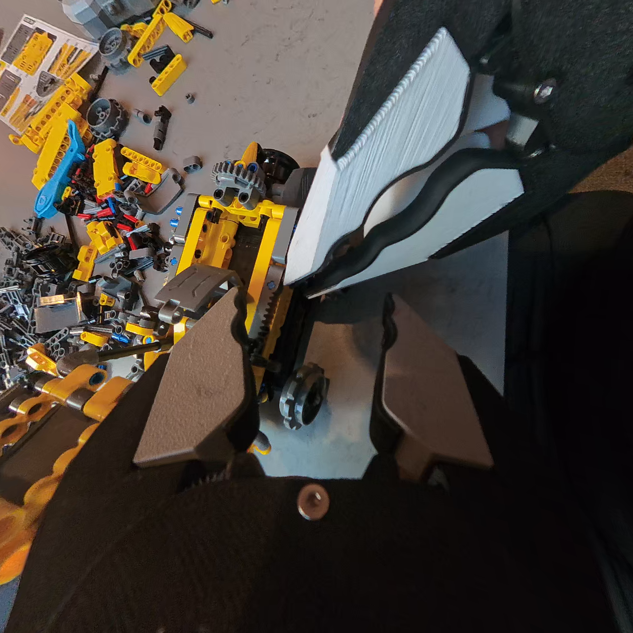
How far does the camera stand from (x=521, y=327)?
0.25 m

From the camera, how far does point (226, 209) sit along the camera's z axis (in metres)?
0.16

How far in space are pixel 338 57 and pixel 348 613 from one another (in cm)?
30.0

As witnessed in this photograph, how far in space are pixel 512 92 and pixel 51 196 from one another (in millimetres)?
375

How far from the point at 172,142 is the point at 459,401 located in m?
0.30

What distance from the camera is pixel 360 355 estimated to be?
174mm

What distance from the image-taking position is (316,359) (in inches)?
7.15

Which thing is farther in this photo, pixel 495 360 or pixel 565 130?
pixel 495 360

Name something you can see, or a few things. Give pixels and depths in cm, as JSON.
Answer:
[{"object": "grey toothed wheel", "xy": [303, 397], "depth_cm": 14.3}, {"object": "grey table", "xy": [274, 68], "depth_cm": 22.5}, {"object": "printed instruction sheet", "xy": [37, 68], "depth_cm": 31.5}]

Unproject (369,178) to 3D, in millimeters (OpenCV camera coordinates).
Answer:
(18, -48, 93)

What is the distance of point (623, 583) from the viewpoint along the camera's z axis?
18.6 cm

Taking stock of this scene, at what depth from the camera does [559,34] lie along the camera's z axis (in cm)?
6.7

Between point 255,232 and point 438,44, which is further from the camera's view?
point 255,232

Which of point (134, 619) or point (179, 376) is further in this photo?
point (179, 376)

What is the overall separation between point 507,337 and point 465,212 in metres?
0.20

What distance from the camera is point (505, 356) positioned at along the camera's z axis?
0.25 meters

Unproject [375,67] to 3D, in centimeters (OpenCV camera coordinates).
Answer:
(1.6, -6.8, 7.2)

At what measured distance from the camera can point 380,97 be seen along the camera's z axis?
7.7cm
